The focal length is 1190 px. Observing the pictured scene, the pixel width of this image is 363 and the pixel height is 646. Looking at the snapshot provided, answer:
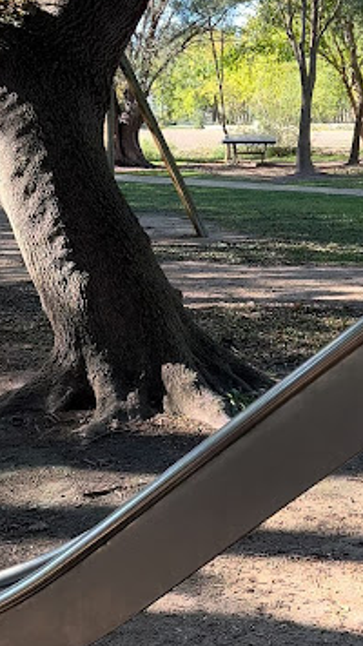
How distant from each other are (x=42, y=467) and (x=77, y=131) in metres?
1.45

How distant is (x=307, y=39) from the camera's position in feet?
101

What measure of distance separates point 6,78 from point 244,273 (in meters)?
4.98

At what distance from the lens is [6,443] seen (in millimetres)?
4799

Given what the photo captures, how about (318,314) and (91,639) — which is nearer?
(91,639)

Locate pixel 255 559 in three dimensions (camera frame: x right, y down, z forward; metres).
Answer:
(0.22, 0.71, 3.56)

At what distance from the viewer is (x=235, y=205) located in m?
18.0

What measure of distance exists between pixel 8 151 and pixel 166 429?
1330 millimetres

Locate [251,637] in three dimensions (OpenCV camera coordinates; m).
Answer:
(0.18, 0.80, 2.99)

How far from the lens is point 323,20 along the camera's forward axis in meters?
31.0

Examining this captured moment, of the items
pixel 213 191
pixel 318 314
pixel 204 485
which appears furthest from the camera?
pixel 213 191

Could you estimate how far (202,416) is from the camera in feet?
15.8

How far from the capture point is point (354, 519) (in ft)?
12.7

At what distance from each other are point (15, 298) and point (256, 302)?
5.84 ft

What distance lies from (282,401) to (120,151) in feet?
103

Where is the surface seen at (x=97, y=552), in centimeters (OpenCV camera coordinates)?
(-13, 35, 182)

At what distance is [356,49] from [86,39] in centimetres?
3128

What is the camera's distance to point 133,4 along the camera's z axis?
5.08 metres

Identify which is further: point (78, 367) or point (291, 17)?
point (291, 17)

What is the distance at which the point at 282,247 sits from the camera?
1172cm

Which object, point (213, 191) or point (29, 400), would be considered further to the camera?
point (213, 191)

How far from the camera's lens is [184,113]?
76104mm

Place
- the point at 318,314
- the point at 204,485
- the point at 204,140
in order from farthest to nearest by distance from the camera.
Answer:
1. the point at 204,140
2. the point at 318,314
3. the point at 204,485
